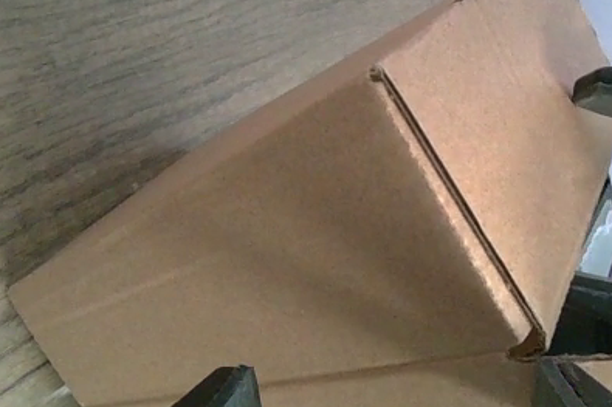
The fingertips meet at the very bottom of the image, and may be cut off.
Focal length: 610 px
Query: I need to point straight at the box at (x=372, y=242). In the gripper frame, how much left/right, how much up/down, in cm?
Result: 0.4 to the left, 2.0 up
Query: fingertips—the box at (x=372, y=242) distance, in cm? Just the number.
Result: 2.5
